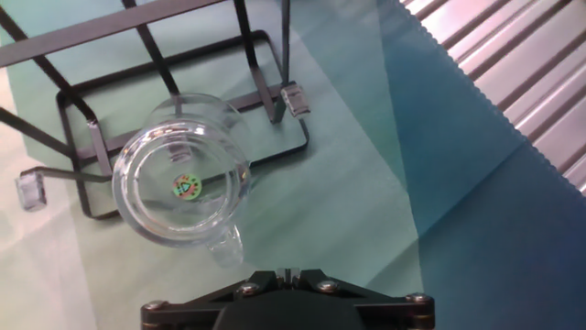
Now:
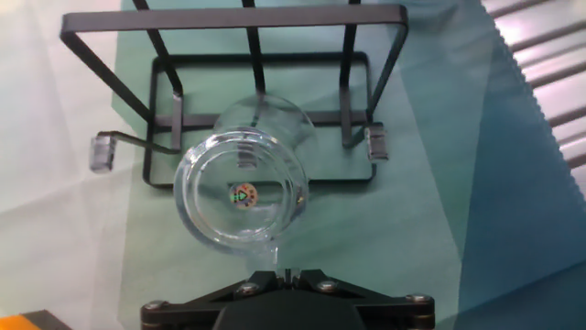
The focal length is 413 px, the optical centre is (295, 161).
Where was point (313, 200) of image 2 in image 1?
[260, 180]
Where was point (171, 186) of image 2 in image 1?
[116, 212]
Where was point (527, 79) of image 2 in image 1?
[412, 12]
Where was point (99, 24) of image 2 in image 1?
out of view
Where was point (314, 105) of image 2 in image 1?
[232, 93]
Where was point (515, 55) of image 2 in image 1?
out of view
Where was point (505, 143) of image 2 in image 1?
[412, 75]
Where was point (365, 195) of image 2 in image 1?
[306, 161]
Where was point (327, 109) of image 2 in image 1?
[245, 92]
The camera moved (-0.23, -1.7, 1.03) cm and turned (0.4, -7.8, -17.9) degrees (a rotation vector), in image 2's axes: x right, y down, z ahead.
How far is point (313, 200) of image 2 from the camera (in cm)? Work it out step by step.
Same point in image 1: (260, 180)
Lens distortion: small
Corrected for the turn = (260, 180) rotated by (-0.4, 7.8, 17.9) degrees = (311, 180)
Disparity in y = 180 − 200 = -20 px
Pixels from centre = 180 − 161 = 19 px
Depth = (focal length × move down − pixels from centre × move ahead) ÷ disparity = (413 × (-1.7) − 19 × 1.03) ÷ (-20) = (-702.1 − 19.57) ÷ (-20) = -721.67 ÷ (-20) = 36.1 cm
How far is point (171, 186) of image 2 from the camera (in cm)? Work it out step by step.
Same point in image 1: (116, 212)
Lens distortion: small
Corrected for the turn = (116, 212) rotated by (-0.4, 7.8, 17.9) degrees = (172, 166)
Disparity in y = 166 − 186 = -20 px
Pixels from centre = 166 − 161 = 5 px
Depth = (focal length × move down − pixels from centre × move ahead) ÷ disparity = (413 × (-1.7) − 5 × 1.03) ÷ (-20) = (-702.1 − 5.15) ÷ (-20) = -707.25 ÷ (-20) = 35.4 cm
